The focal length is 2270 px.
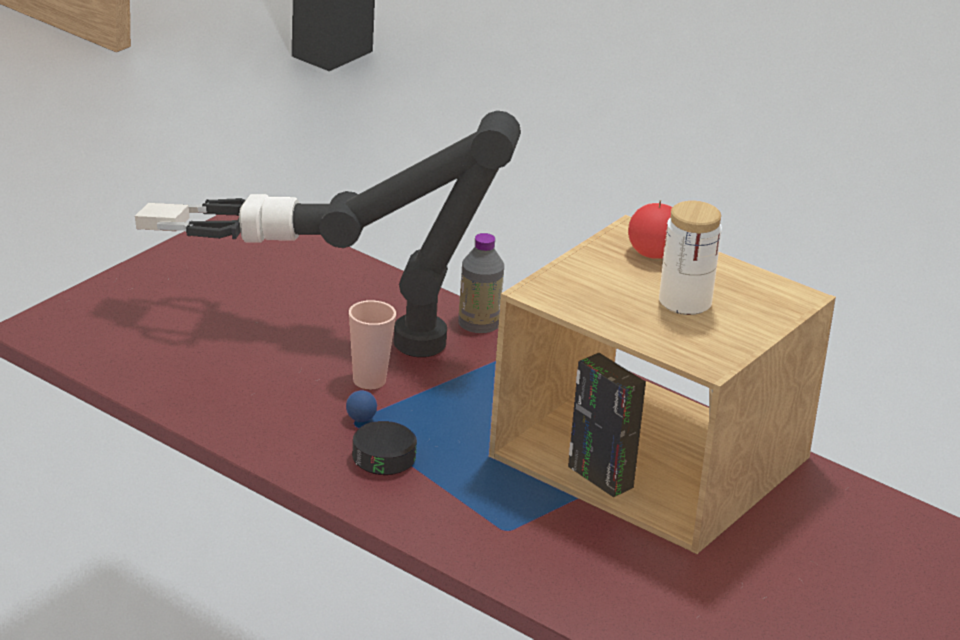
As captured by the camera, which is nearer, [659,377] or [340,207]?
[340,207]

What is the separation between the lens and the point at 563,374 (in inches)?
122.79

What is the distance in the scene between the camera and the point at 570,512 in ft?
9.663

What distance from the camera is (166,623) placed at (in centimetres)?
392.0

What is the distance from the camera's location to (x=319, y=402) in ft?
10.277

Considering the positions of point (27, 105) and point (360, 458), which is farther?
point (27, 105)

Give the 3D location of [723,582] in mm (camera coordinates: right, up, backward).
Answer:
(304, -328, -2837)

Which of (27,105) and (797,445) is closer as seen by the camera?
(797,445)

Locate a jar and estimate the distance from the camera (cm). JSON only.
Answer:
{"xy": [690, 257], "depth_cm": 284.7}

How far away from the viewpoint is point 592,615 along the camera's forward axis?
276.3 centimetres

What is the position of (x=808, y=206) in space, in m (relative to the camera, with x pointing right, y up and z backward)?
(0.784, 0.271, -5.411)

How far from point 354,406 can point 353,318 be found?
0.127 metres

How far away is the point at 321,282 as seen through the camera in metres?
3.415

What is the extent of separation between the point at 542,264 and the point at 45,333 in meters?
2.002

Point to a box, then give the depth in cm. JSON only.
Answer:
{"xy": [606, 424], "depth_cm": 292.7}

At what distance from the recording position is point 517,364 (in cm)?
300.0

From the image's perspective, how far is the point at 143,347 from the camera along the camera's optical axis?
3.227 meters

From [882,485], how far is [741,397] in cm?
33.3

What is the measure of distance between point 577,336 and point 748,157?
8.513ft
